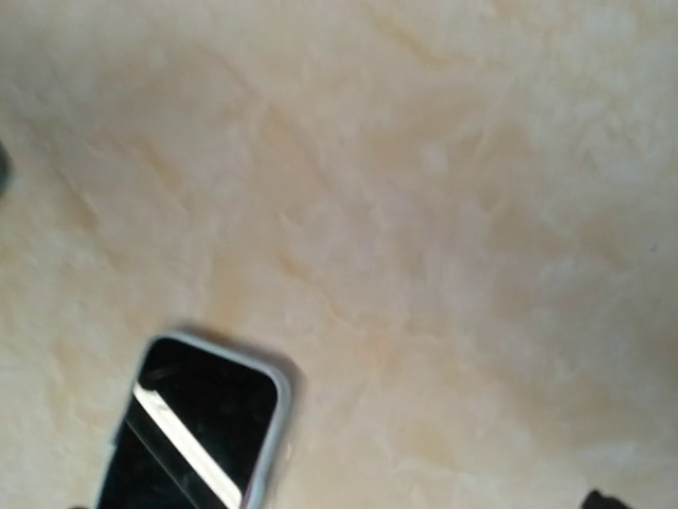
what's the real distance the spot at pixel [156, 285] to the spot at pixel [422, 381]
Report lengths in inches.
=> 5.4
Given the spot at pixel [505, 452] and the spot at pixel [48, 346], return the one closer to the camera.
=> spot at pixel [505, 452]
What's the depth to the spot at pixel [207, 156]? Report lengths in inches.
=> 10.8
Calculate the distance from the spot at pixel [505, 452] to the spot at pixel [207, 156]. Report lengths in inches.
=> 8.0
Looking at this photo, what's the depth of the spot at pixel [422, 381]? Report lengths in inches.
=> 9.0
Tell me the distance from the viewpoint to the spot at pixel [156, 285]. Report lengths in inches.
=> 10.4
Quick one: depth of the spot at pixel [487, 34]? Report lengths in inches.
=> 10.2
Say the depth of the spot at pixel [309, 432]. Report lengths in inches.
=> 9.1
